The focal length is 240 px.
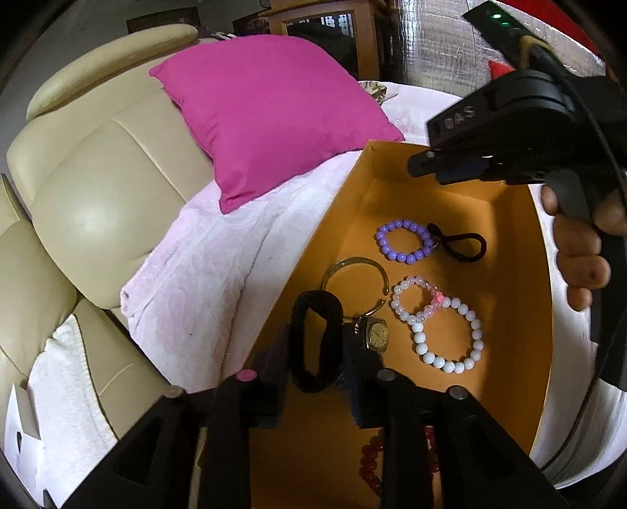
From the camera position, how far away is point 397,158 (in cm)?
26.2

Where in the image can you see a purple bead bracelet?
[403, 240]

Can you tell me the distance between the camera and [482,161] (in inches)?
5.20

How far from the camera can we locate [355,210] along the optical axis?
0.856 ft

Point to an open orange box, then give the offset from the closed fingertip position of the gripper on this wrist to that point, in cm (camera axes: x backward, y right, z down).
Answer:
(509, 219), offset (-7.3, 22.8, -9.2)

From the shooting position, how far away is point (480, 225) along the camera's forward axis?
222 millimetres

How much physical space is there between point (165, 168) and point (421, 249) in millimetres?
378

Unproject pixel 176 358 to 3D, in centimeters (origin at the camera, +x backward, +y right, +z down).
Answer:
(-22.6, -15.1, 10.0)

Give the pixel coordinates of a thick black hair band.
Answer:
(313, 345)

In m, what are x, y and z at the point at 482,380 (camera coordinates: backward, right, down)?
(-0.139, 0.135, 0.088)

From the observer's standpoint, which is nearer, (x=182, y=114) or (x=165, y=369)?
(x=165, y=369)

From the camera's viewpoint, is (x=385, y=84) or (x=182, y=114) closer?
(x=182, y=114)

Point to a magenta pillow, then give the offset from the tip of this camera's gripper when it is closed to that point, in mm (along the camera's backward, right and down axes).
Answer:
[270,114], offset (-165, -60, -261)

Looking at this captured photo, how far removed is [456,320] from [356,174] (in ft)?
0.571

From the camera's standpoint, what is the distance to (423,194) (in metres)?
0.270

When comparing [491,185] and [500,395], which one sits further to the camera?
[491,185]

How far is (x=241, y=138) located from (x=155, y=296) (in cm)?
24.7

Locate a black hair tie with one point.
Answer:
(463,243)

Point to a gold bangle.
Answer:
[354, 283]

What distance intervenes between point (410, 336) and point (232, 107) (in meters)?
0.363

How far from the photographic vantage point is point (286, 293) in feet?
0.555

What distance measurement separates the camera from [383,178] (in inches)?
11.67

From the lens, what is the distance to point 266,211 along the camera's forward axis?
30.7 cm
